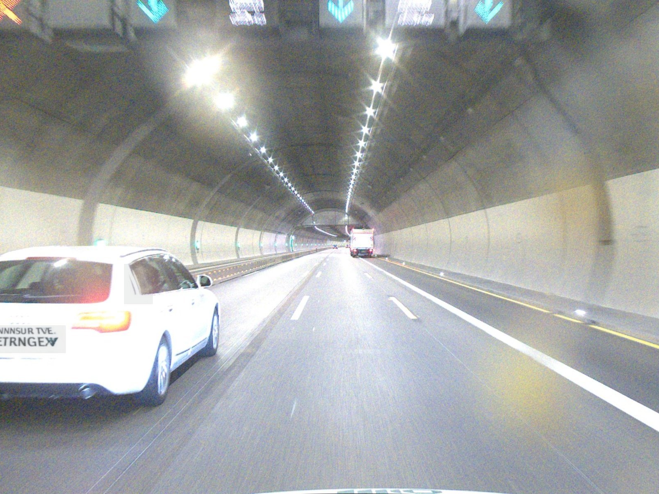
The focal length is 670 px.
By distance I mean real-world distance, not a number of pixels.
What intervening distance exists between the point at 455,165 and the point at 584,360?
22.1 m

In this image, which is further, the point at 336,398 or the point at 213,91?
the point at 213,91

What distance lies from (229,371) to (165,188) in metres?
28.6

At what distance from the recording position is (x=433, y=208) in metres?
43.5

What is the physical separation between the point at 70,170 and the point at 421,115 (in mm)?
13605

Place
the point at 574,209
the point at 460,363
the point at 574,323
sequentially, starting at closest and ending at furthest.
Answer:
the point at 460,363 < the point at 574,323 < the point at 574,209

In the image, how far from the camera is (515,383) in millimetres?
7636

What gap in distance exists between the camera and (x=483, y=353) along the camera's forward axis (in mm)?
9776

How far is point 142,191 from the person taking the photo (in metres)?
32.2

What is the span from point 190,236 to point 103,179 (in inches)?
754

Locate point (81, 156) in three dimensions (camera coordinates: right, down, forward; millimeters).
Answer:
(-8621, -3021, 23501)

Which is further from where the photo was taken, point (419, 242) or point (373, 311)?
point (419, 242)

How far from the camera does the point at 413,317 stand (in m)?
14.7

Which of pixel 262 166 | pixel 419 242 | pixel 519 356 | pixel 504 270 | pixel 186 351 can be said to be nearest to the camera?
pixel 186 351

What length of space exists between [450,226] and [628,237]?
2419 cm

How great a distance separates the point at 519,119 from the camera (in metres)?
19.6

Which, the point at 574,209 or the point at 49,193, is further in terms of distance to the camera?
the point at 49,193

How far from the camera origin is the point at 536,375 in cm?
804

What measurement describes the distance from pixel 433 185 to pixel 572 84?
23544 mm

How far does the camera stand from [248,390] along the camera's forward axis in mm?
7087

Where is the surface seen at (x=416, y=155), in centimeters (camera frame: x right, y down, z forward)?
(472, -470, 3580)

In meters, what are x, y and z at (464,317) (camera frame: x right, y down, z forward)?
(2.99, 1.49, 14.62)

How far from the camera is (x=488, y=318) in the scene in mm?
14441
